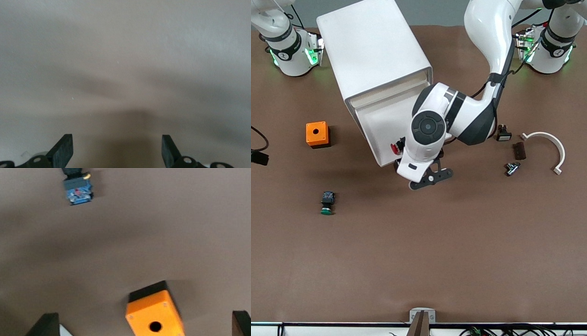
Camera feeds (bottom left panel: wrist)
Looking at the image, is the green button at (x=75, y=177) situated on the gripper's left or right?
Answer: Left, no doubt.
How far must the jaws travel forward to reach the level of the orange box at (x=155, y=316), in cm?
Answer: 28.6 cm ahead.
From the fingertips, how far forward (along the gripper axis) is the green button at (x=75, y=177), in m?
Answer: The green button at (x=75, y=177) is 0.282 m ahead.
